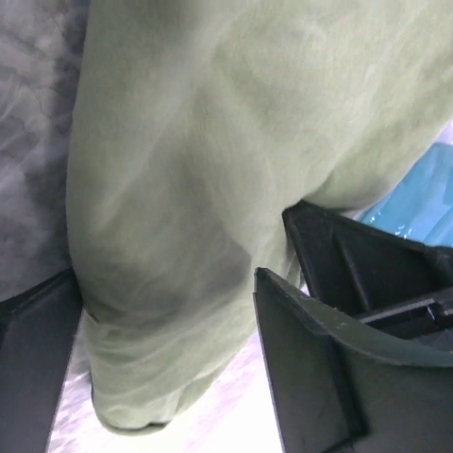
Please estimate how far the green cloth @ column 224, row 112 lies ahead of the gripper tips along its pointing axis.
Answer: Roughly 28 mm ahead of the tips.
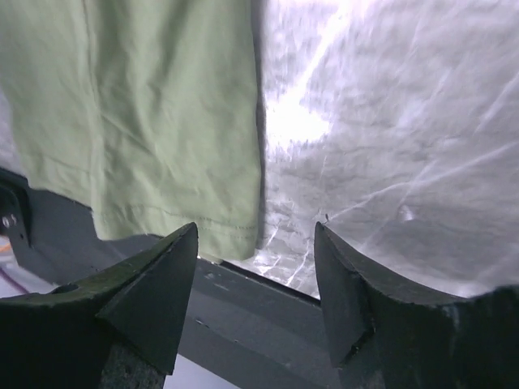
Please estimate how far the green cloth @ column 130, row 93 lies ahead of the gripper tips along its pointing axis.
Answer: Roughly 104 mm ahead of the tips.
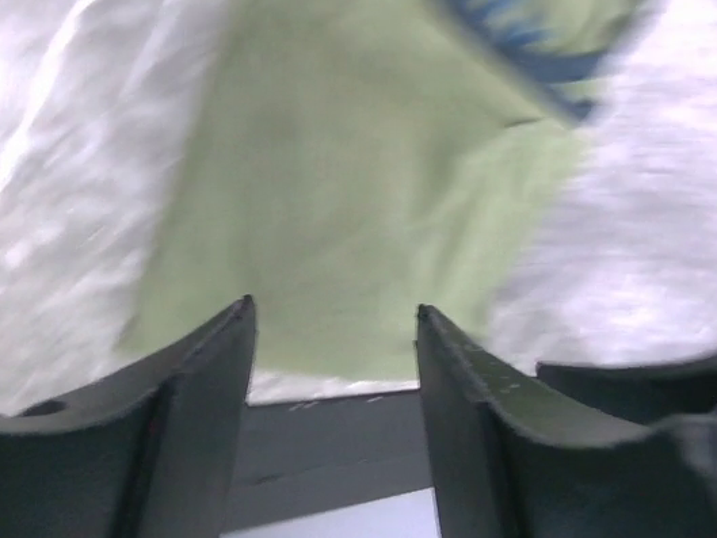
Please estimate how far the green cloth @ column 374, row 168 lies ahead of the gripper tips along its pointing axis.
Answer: Roughly 144 mm ahead of the tips.
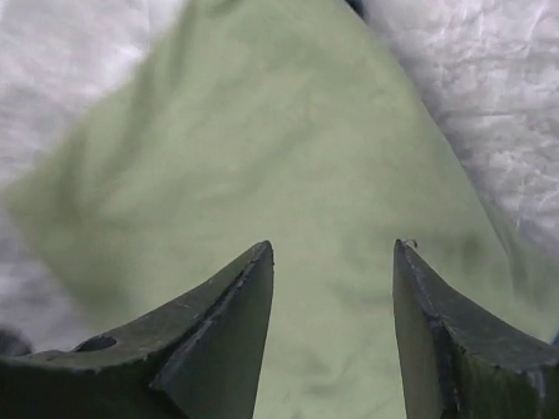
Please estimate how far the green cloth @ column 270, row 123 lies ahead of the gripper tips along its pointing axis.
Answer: Roughly 94 mm ahead of the tips.
